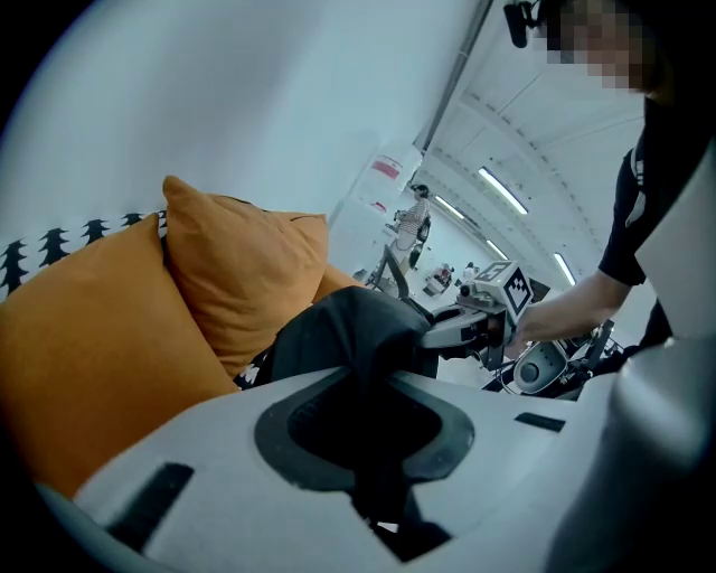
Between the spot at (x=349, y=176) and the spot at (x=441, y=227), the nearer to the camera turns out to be the spot at (x=349, y=176).
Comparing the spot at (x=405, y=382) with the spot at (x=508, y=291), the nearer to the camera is the spot at (x=405, y=382).
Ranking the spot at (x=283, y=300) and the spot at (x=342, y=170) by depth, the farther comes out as the spot at (x=342, y=170).
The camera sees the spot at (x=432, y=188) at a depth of four hundred twenty-nine centimetres.
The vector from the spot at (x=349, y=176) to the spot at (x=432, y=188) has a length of four hundred sixty-three centimetres.
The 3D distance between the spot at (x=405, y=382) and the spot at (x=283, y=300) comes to thirty-five centimetres.
